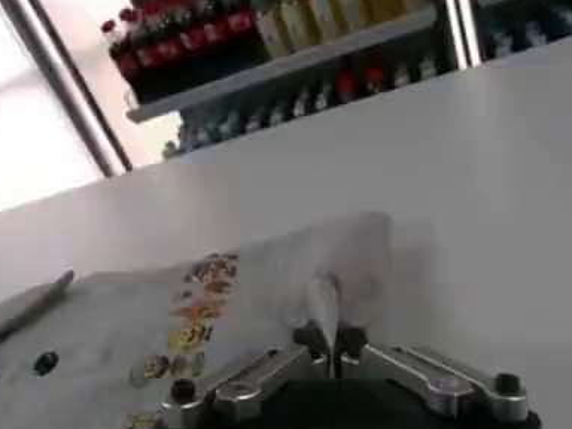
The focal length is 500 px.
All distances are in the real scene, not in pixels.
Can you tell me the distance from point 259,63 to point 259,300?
1115mm

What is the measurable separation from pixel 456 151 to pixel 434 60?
1.032 meters

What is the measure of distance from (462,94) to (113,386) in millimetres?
381

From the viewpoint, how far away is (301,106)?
54.32 inches

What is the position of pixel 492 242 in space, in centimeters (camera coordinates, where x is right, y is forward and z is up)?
(11.4, 26.4, -1.5)

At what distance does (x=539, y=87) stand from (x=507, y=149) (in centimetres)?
11.0

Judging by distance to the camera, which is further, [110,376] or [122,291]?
[122,291]

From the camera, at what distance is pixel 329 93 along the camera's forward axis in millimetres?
1396

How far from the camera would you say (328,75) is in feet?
4.854

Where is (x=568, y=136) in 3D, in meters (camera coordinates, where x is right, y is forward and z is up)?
(0.194, 0.327, 0.054)

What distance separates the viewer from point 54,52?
2.140 metres

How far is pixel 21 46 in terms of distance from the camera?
2.151 meters

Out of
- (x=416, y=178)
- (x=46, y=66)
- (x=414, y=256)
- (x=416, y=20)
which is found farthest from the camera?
(x=46, y=66)

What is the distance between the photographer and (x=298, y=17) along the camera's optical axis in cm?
125.2

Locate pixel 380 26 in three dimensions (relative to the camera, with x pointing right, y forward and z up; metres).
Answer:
(0.230, 1.195, 0.454)

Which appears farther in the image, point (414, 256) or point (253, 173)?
point (253, 173)

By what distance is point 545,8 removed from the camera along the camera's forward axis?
1.255 metres

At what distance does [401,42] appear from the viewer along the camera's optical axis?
4.498ft

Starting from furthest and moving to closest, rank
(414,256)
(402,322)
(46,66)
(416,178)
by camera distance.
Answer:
1. (46,66)
2. (416,178)
3. (414,256)
4. (402,322)

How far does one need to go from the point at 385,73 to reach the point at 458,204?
1073 mm

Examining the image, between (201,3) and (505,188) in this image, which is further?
(201,3)

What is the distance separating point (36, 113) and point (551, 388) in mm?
2524

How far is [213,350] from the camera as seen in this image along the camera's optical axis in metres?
0.269
